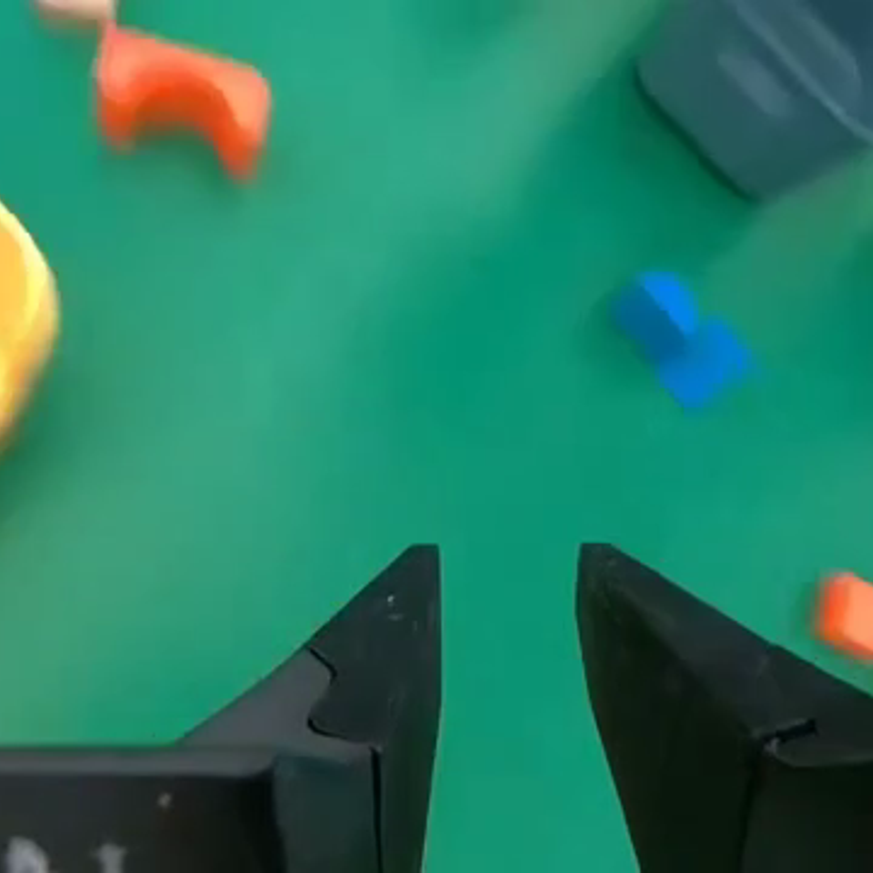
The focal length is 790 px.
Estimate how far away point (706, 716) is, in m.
0.06
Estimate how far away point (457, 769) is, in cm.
29.6
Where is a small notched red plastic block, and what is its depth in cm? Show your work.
Position in the image: (170, 86)
Endpoints: (98, 81), (265, 125)
Size in the image = √((265 − 98)² + (125 − 81)²) = 173 px
True size ≈ 6.2 cm
Distance = focal length × true size ÷ size in the image = 790 × 6.2 ÷ 173 = 28.3 cm
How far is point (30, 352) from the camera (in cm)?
21.6
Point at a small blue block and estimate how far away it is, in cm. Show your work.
Position in the image: (651, 311)
Endpoints: (631, 284), (685, 343)
Size in the image = √((685 − 631)² + (343 − 284)²) = 80 px
True size ≈ 3.8 cm
Distance = focal length × true size ÷ size in the image = 790 × 3.8 ÷ 80 = 37.5 cm
